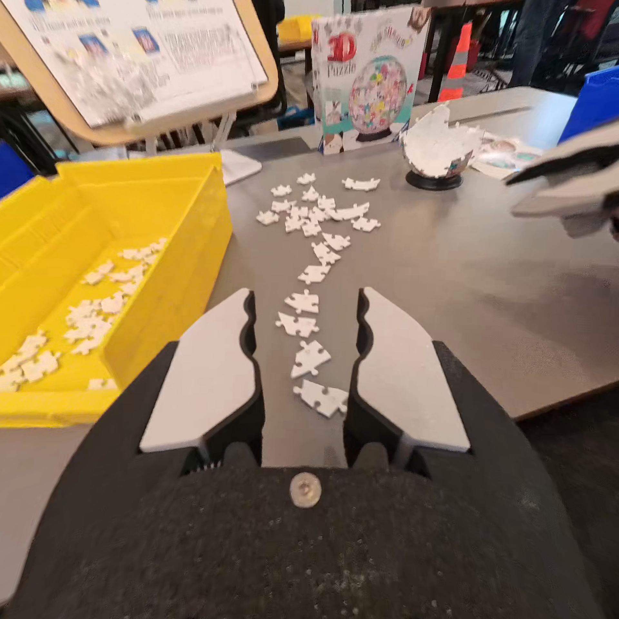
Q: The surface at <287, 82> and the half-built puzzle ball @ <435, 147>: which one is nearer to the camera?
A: The half-built puzzle ball @ <435, 147> is in front.
